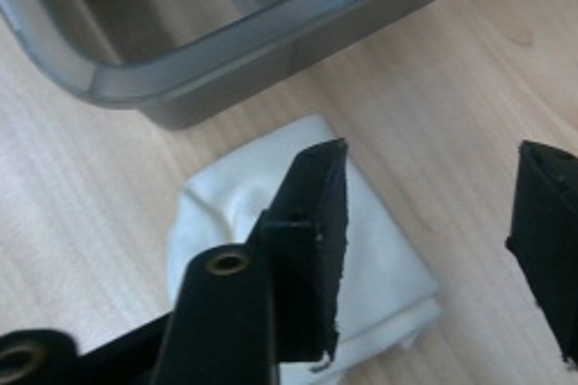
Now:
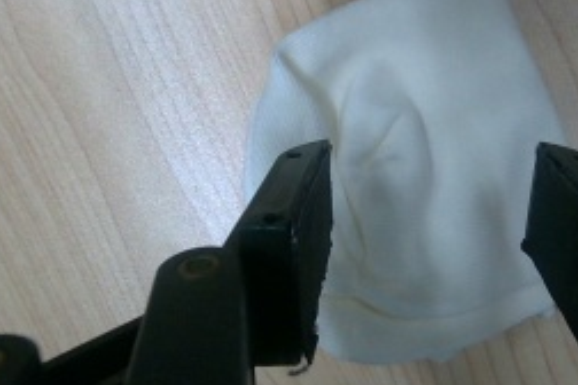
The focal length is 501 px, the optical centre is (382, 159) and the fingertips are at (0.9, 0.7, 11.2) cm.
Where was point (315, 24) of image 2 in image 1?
[207, 169]
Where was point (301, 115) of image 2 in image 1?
[204, 228]
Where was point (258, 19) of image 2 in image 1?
[167, 175]
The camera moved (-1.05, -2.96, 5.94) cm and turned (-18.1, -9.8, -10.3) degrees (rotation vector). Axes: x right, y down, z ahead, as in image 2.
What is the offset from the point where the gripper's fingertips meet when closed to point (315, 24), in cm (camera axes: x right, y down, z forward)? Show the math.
Match in image 1: (207, 169)
Lens distortion: small
Without the rotation = (207, 169) rotated by (18.1, 9.8, 10.3) degrees = (308, -15)
Shift in y = -15 - 24 = -39 px
Pixels from centre = -15 - 159 = -174 px
Depth = (focal length * move down - pixels from centre * move ahead) / shift = (501 * (-2.96) - (-174) * 5.94) / (-39) = (-1482.96 - (-1033.56)) / (-39) = -449.4 / (-39) = 11.5 cm
Right of the camera = (x - centre x) * depth / focal length = (315 - 382) * 11.5 / 501 = -1.5 cm
Down from the camera = (y - centre y) * depth / focal length = (24 - 159) * 11.5 / 501 = -3.1 cm
Offset = (right, down, depth) - fingertips = (-1.5, -3.1, 11.5) - (0.9, 0.7, 11.2) = (-2.4, -3.8, 0.3) cm
Would closing now pinch that exact spot? no
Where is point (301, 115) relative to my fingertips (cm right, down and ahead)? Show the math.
Match in image 1: (204, 228)
Lens distortion: small
Without the rotation = (204, 228) rotated by (18.1, 9.8, 10.3) degrees = (299, 45)
Shift in y = 45 - 115 = -70 px
Pixels from centre = 45 - 159 = -114 px
Depth = (focal length * move down - pixels from centre * move ahead) / shift = (501 * (-2.96) - (-114) * 5.94) / (-70) = (-1482.96 - (-677.16)) / (-70) = -805.8 / (-70) = 11.5 cm
Right of the camera = (x - centre x) * depth / focal length = (301 - 382) * 11.5 / 501 = -1.9 cm
Down from the camera = (y - centre y) * depth / focal length = (115 - 159) * 11.5 / 501 = -1.0 cm
Offset = (right, down, depth) - fingertips = (-1.9, -1.0, 11.5) - (0.9, 0.7, 11.2) = (-2.8, -1.7, 0.3) cm
Would closing now pinch that exact spot? maybe
